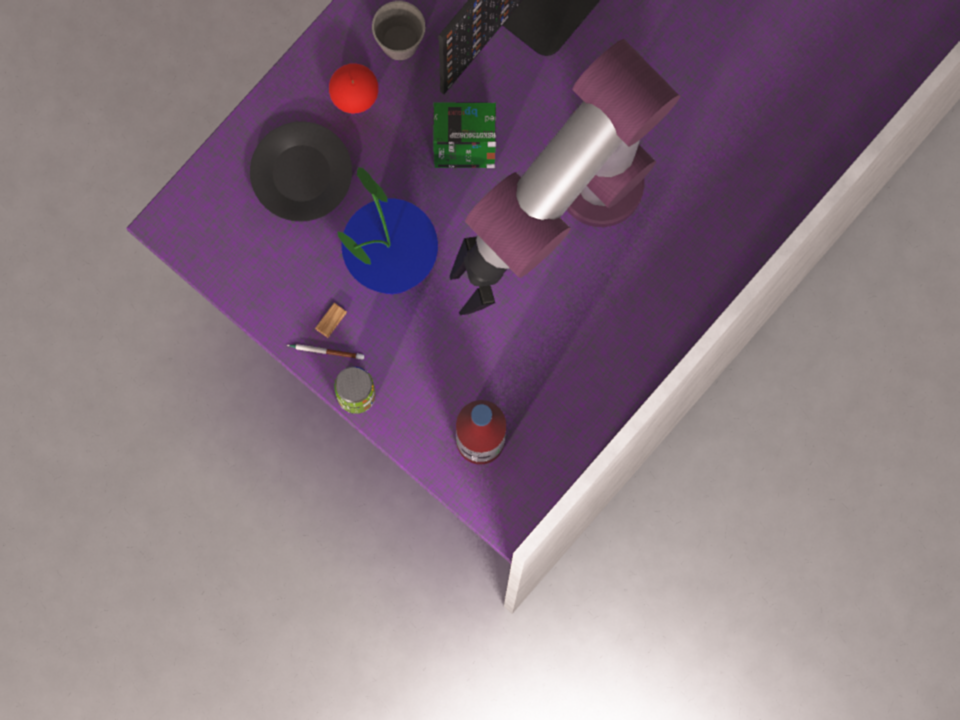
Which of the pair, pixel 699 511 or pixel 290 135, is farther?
pixel 699 511

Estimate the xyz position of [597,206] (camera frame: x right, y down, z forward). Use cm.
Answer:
(18.6, -24.2, 482.5)

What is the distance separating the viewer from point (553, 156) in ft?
14.134

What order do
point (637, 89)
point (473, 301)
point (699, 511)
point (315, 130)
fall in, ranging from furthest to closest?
1. point (699, 511)
2. point (315, 130)
3. point (473, 301)
4. point (637, 89)

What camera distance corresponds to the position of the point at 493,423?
4573 mm

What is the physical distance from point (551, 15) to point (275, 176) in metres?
0.513

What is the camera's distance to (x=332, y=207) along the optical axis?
4.840 m

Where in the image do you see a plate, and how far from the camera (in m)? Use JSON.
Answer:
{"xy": [300, 171], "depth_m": 4.862}

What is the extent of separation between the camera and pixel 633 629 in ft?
18.111

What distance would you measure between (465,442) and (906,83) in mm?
949

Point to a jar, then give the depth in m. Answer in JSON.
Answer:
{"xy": [355, 390], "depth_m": 4.695}

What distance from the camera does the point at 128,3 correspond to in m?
5.694

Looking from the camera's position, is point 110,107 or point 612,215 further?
point 110,107

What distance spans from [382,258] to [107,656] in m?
1.177

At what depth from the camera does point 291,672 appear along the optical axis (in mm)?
5505

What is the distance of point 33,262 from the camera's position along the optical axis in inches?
221.17

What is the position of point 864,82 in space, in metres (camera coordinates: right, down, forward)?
(0.616, -0.445, 4.894)

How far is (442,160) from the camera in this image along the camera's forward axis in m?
4.815

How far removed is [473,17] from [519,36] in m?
0.361
